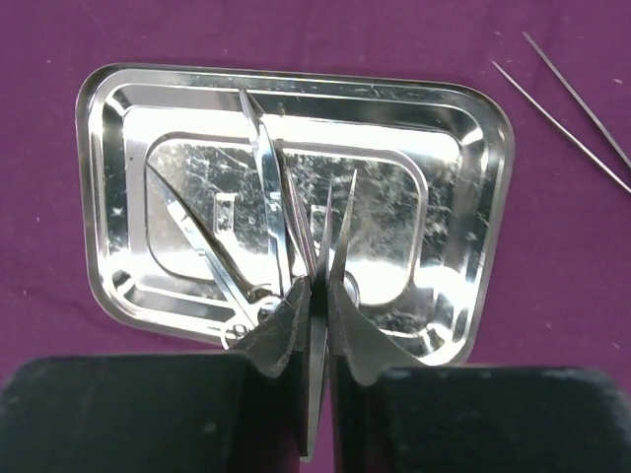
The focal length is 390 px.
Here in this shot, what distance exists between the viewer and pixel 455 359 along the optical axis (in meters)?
0.222

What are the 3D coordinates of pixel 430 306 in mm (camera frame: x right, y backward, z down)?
(61, -220, 37)

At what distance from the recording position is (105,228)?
254 millimetres

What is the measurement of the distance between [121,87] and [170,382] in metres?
0.244

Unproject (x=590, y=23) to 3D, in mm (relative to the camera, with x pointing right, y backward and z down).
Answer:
(121, -174, -100)

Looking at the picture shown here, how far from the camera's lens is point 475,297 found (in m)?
0.213

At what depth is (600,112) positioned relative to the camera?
0.182m

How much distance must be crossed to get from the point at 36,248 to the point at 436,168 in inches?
10.85

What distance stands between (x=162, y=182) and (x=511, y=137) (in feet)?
0.654

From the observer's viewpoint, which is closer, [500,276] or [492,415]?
[492,415]

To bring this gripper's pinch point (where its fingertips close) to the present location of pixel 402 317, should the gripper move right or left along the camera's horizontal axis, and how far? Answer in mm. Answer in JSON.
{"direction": "right", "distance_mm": 48}

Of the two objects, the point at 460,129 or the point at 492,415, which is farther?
the point at 460,129

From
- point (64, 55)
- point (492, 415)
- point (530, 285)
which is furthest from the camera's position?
point (64, 55)

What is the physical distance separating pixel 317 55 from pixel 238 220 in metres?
0.103

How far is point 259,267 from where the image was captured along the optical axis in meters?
0.239

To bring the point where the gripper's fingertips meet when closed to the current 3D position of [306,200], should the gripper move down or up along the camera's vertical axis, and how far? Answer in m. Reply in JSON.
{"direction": "up", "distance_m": 0.042}

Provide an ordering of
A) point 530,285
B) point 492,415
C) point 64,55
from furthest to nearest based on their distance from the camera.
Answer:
point 64,55 → point 530,285 → point 492,415

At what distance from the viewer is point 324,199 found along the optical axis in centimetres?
22.0

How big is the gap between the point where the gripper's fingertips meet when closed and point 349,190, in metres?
0.083

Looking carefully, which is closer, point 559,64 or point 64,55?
point 559,64

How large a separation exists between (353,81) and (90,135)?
0.541ft

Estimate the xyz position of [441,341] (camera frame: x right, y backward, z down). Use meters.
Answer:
(0.068, -0.223, 0.057)

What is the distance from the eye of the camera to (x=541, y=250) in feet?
0.666

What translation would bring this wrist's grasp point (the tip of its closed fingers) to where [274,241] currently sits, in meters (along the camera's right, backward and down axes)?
(-0.028, -0.082, -0.018)

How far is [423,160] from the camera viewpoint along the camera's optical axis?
0.203m

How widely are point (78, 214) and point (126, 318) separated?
0.255 ft

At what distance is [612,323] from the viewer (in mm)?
204
